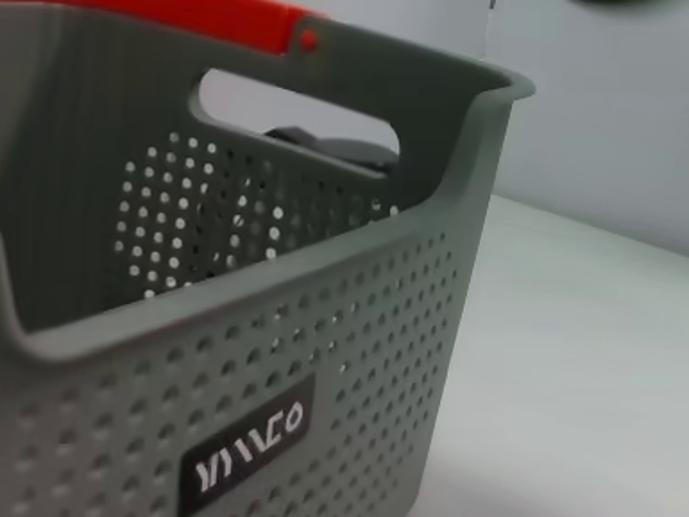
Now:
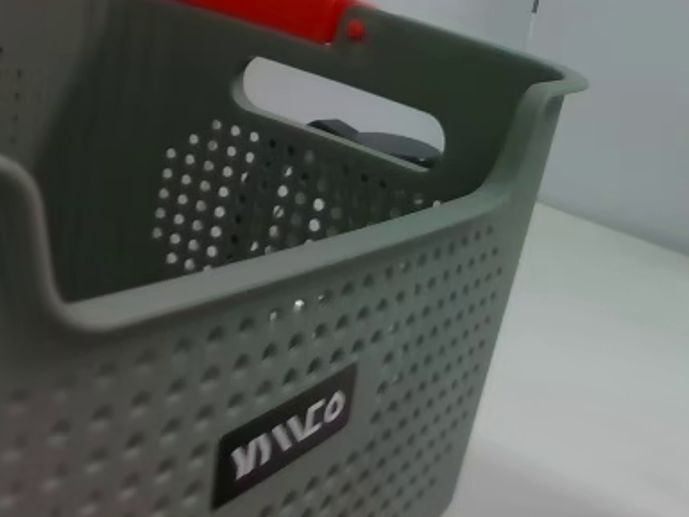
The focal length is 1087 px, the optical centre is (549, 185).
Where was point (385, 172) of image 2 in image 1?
[342, 180]
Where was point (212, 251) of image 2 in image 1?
[174, 262]
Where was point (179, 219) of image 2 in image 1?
[141, 231]
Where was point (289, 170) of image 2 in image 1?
[247, 180]
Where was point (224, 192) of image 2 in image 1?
[184, 203]
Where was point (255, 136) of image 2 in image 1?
[212, 148]
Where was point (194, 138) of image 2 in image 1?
[152, 151]
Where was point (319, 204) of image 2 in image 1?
[278, 213]
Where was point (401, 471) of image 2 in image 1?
[363, 474]
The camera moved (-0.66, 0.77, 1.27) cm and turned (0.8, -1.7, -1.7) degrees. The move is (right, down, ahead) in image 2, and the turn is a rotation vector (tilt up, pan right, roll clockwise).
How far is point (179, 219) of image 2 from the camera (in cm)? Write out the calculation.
Same point in image 1: (141, 231)
Lens distortion: small
Without the rotation = (141, 231) rotated by (-0.8, 1.7, 1.7) degrees = (176, 234)
Disparity in y = 234 - 219 = 15 px
Pixels from centre = 234 - 185 = 49 px
Depth = (focal length * move down - pixels from centre * move ahead) / disparity = (1087 * 0.77 - 49 * 1.27) / 15 = (836.99 - 62.23) / 15 = 774.76 / 15 = 51.7 cm
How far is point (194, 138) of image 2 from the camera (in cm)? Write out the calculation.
Same point in image 1: (152, 151)
Lens distortion: small
Without the rotation = (152, 151) rotated by (-0.8, 1.7, 1.7) degrees = (189, 155)
Disparity in y = 155 - 138 = 17 px
Pixels from centre = 155 - 185 = -30 px
Depth = (focal length * move down - pixels from centre * move ahead) / disparity = (1087 * 0.77 - (-30) * 1.27) / 17 = (836.99 - (-38.1)) / 17 = 875.09 / 17 = 51.5 cm
